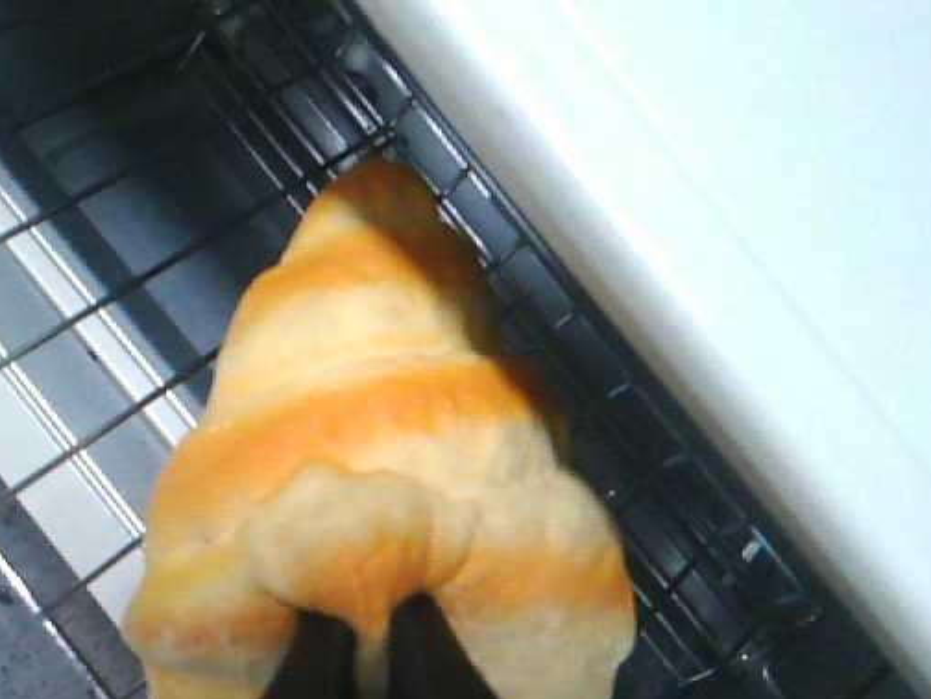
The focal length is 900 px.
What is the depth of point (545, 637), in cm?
12.2
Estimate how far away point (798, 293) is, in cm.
10.2
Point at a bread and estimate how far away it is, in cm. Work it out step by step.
Pixel: (374, 461)
Edge pixels: (138, 651), (565, 422)
Size in the image = sqrt((565 - 138)**2 + (651 - 422)**2) = 485 px
True size ~ 6.8 cm
Distance from the camera = focal length * true size / size in the image = 900 * 6.8 / 485 = 12.6 cm
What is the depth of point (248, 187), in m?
0.289
